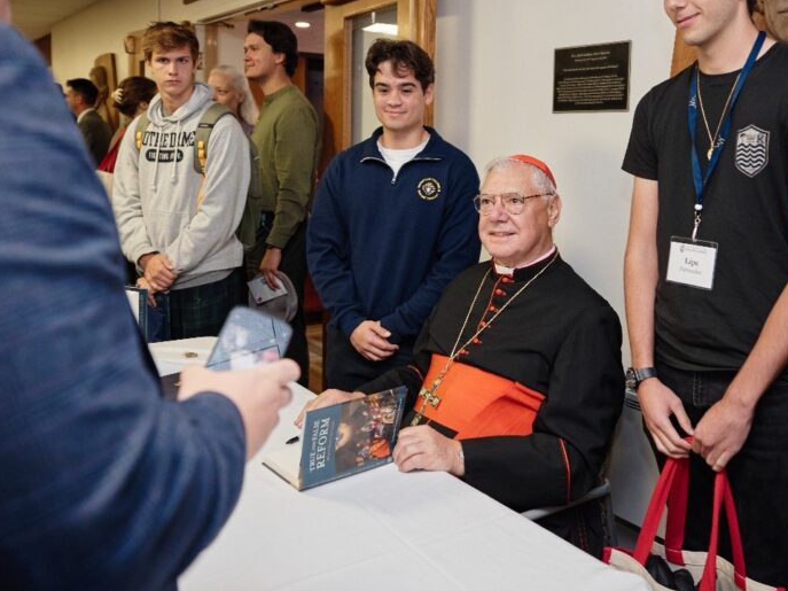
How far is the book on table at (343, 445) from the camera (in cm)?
135.4
